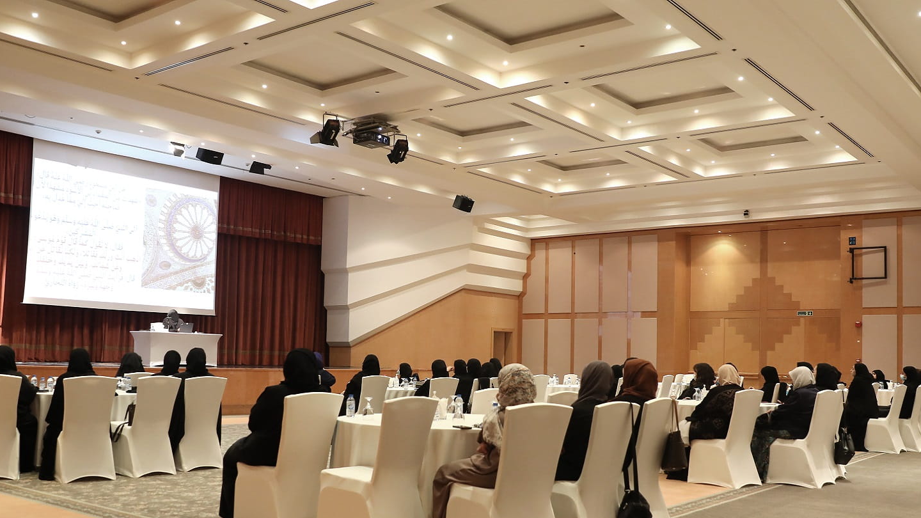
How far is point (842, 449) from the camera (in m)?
7.473
